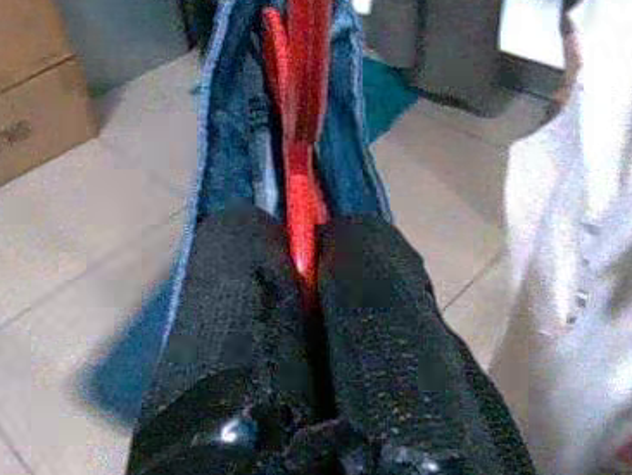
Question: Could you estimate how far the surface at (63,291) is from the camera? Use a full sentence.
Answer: The distance between the camera and the surface at (63,291) comes out to 119.0 cm.

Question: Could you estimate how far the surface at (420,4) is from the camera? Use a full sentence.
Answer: The distance between the camera and the surface at (420,4) comes out to 128.0 cm.

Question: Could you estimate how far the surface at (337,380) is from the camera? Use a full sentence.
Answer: The distance between the camera and the surface at (337,380) comes out to 6.7 cm.

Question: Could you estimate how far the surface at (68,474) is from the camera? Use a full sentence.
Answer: The distance between the camera and the surface at (68,474) comes out to 98.4 cm.

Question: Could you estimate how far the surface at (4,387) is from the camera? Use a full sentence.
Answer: The distance between the camera and the surface at (4,387) comes out to 107.6 cm.

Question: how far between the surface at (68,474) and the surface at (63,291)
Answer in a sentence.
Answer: The straight-line distance between the surface at (68,474) and the surface at (63,291) is 33.0 cm.

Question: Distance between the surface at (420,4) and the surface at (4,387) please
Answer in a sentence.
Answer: The segment joining the surface at (420,4) and the surface at (4,387) has a length of 97.8 cm.

